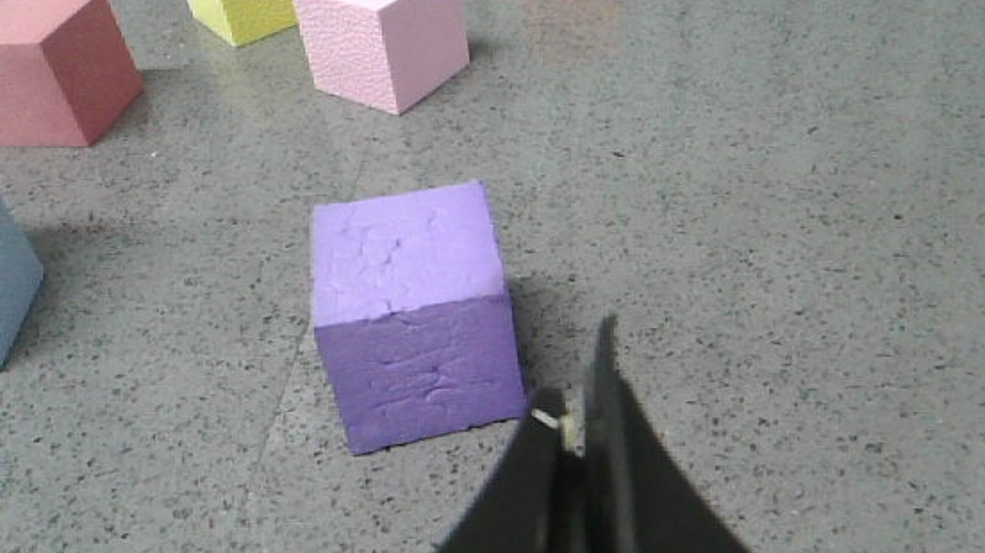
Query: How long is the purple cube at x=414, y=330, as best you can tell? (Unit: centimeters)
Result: About 8.0 centimeters
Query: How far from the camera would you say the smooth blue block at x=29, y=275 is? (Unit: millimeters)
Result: About 363 millimeters
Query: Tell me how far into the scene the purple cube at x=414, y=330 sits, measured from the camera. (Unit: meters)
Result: About 0.264 meters
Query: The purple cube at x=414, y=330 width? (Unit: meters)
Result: About 0.057 meters
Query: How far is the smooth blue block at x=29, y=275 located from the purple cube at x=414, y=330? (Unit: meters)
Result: About 0.200 meters
